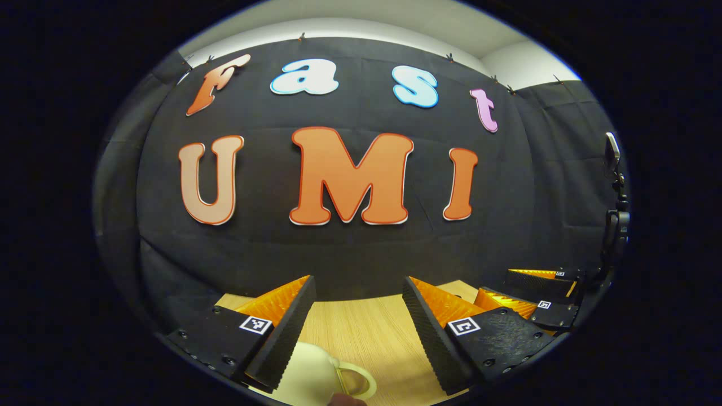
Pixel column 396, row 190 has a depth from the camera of 589 mm.
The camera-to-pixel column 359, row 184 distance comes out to 552 mm.
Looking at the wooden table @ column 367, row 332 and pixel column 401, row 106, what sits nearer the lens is the wooden table @ column 367, row 332.
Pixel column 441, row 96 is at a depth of 582 mm.
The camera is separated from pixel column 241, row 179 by 467 mm.
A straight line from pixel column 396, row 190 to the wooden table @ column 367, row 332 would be 575 mm long.
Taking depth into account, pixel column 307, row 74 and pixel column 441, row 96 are 552 mm apart.
